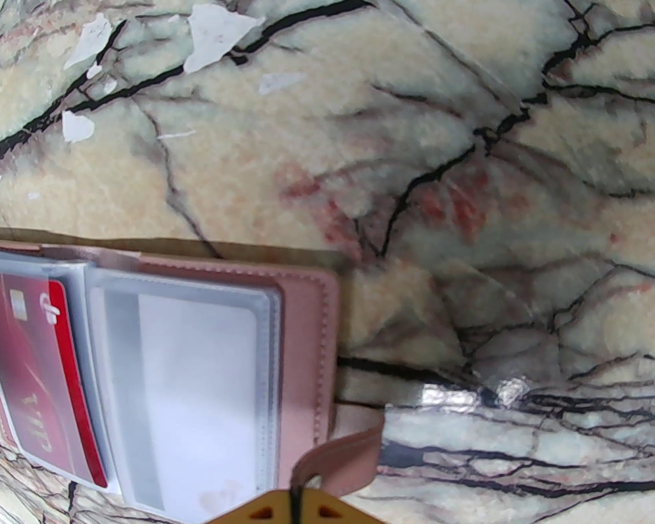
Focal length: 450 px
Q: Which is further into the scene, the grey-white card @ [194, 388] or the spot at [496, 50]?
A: the grey-white card @ [194, 388]
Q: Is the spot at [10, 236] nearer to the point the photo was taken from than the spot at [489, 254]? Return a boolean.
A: false
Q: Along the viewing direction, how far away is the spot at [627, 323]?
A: 4 inches
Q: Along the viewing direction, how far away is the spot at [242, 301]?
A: 4 inches
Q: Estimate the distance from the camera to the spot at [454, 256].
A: 4 inches
